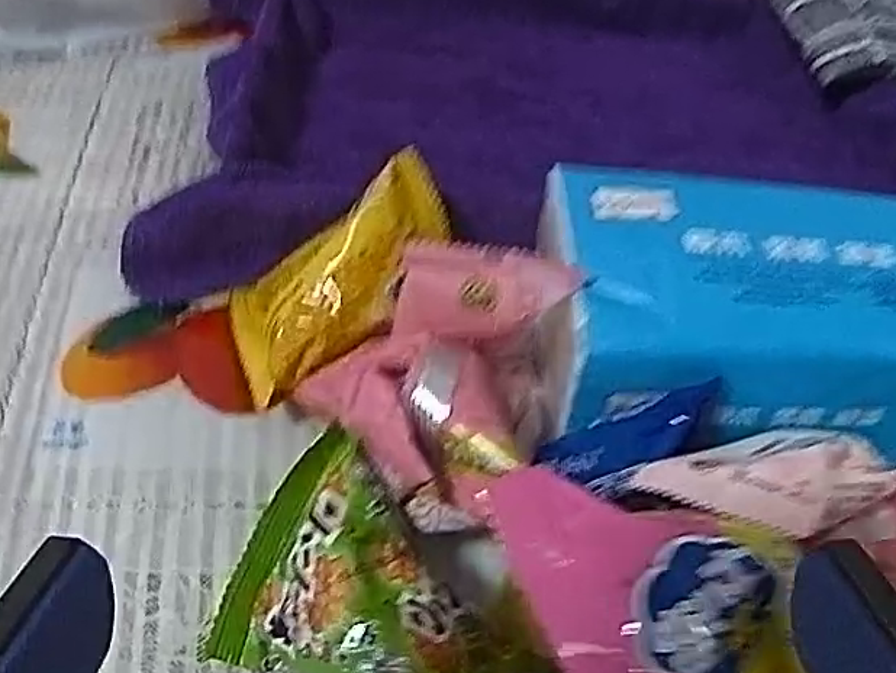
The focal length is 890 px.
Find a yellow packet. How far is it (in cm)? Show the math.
Position in the image: (328, 298)
Endpoints: (243, 367), (440, 198)
Apparent size = √((440 - 243)² + (367 - 198)²) = 260 px
Real size ≈ 8.6 cm
Depth = focal length × real size / apparent size = 890 × 8.6 / 260 = 29.4 cm
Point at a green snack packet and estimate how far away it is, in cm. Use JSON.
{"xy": [328, 593], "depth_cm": 19.9}
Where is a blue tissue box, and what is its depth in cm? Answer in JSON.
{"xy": [835, 311], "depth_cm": 26.2}
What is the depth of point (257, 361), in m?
0.286
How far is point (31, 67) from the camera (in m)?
0.433
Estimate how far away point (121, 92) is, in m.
0.417
